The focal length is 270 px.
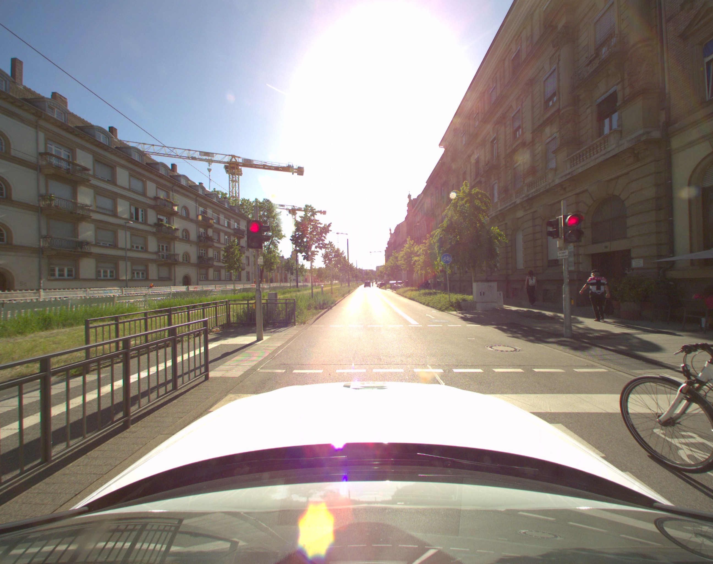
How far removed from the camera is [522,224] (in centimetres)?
1787

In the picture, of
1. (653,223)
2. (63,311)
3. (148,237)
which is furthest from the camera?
(148,237)

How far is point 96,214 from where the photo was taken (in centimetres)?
2500

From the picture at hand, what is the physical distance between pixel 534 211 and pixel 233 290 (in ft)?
86.8

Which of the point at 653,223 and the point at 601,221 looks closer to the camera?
the point at 653,223

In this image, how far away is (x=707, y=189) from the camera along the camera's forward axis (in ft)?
27.2

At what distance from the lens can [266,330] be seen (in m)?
8.43

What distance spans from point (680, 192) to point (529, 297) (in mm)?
6823

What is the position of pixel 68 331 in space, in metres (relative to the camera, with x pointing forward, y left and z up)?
(9.85, 10.82, -1.86)

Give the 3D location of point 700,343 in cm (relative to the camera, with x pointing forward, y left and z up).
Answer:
(209, -265, -49)

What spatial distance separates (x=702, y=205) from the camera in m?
8.42

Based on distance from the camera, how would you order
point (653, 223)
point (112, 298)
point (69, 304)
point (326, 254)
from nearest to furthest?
point (653, 223)
point (69, 304)
point (112, 298)
point (326, 254)

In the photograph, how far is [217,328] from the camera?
30.2 ft

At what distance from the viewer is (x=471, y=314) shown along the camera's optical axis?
11968 millimetres

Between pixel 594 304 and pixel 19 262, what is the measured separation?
34508 millimetres

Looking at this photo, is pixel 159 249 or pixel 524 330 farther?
pixel 159 249

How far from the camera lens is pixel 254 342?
6.85 meters

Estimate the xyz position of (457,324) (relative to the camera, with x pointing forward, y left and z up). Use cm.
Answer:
(972, -351, -157)

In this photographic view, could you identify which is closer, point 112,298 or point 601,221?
point 601,221

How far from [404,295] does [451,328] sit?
62.7ft

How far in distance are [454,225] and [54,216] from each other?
31031 millimetres

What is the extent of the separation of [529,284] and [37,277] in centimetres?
3440

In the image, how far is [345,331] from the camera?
27.0 ft
